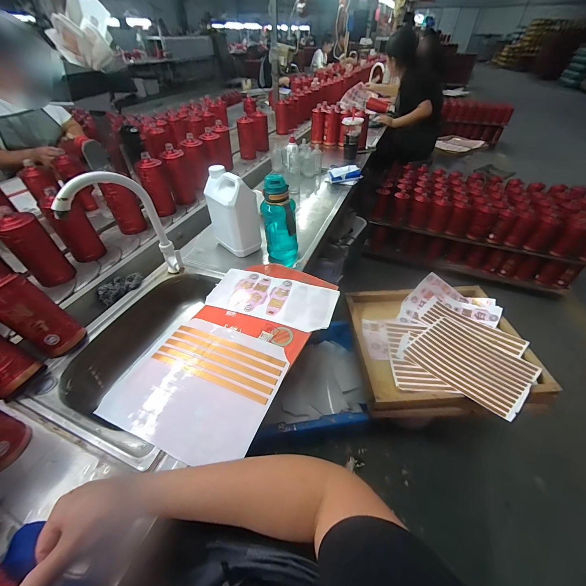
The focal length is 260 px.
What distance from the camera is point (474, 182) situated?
5.742 feet

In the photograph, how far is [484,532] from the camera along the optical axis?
2.696 feet

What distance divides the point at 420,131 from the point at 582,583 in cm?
260.3

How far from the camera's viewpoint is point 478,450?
93.0 cm

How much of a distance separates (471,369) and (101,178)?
104.5 centimetres

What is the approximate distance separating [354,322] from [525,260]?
4.533ft

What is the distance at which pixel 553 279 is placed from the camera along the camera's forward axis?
154.8 cm

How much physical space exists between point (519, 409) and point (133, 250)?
113.9 cm

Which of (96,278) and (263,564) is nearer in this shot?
(263,564)

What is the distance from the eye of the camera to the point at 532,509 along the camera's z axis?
90.5cm

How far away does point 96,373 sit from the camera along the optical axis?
0.673 meters

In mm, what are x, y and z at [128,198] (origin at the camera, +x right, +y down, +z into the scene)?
(-532, -306, 859)

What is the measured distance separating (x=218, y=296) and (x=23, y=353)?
0.402 metres

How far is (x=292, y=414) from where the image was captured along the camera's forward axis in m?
0.954

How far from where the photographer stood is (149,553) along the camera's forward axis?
1.158ft

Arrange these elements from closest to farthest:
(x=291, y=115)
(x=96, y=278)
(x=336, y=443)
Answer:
(x=96, y=278), (x=336, y=443), (x=291, y=115)

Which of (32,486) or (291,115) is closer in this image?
(32,486)

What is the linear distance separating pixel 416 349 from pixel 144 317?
0.802m

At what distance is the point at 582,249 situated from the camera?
54.40 inches

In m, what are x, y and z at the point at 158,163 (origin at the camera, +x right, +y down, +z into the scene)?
(-0.489, -0.472, 0.964)

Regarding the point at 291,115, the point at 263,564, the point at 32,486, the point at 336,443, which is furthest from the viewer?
the point at 291,115

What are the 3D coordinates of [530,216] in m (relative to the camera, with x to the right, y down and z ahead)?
(1.252, -0.401, 1.396)
